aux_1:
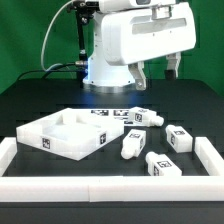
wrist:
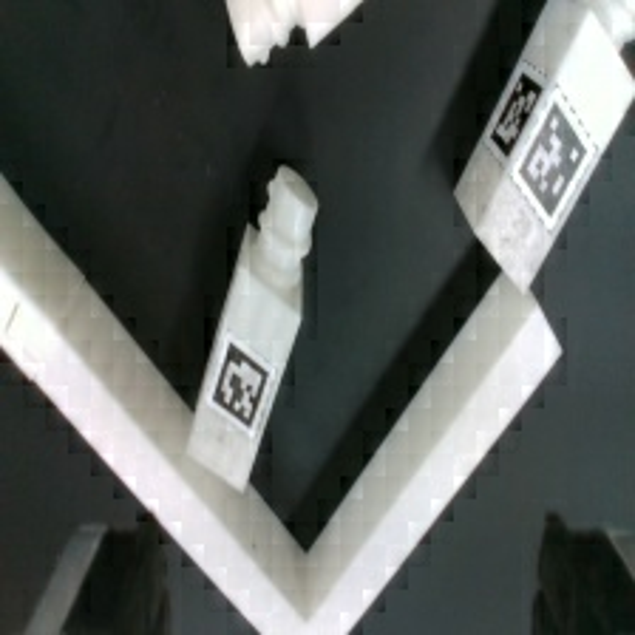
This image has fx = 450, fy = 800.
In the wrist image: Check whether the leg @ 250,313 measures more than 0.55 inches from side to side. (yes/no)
Yes
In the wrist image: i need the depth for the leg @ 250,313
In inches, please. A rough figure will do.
Approximately 8 inches
